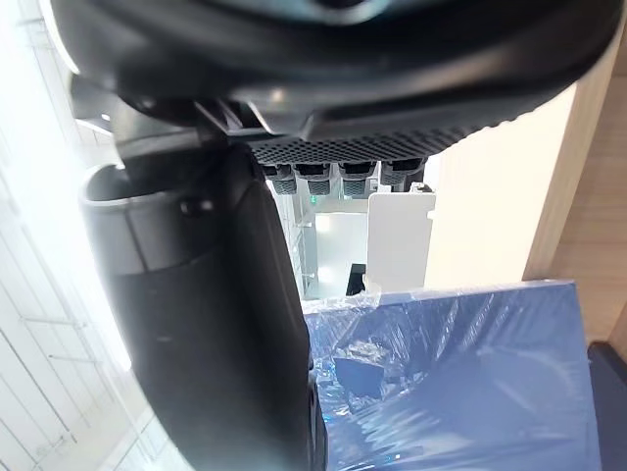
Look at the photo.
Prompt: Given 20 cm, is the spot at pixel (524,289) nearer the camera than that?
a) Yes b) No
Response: b) No

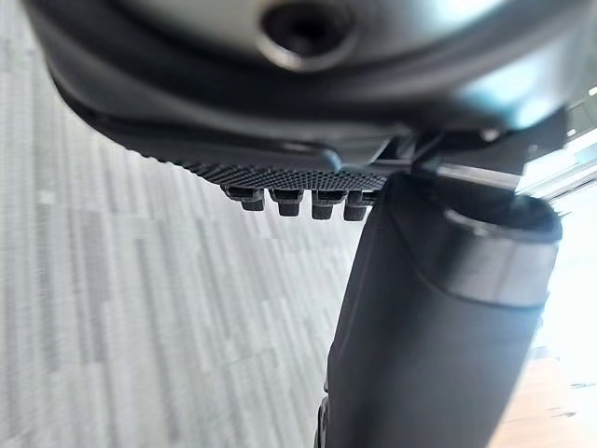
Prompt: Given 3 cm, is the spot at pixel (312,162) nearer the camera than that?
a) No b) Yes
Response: a) No

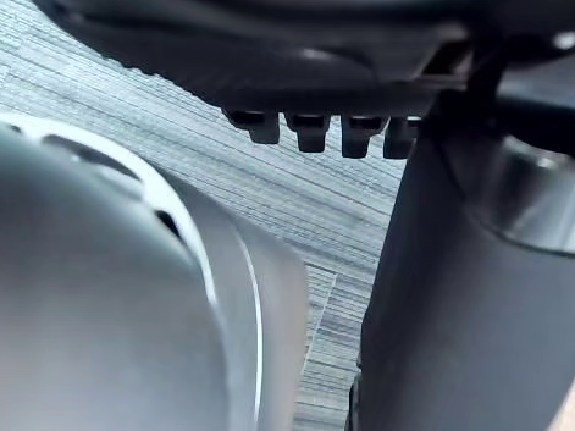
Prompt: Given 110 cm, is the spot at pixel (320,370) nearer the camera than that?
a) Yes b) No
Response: a) Yes

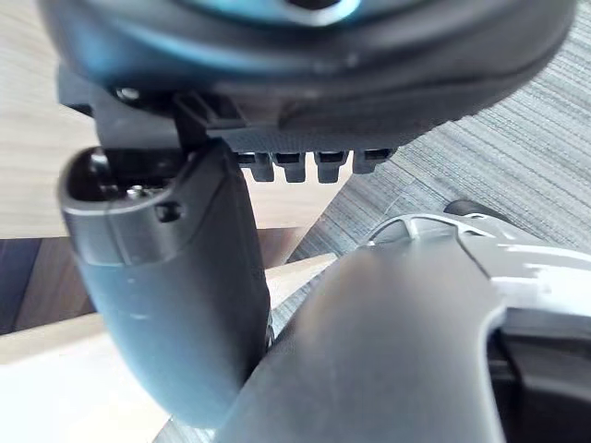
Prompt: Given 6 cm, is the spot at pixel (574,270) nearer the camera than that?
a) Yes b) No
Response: b) No

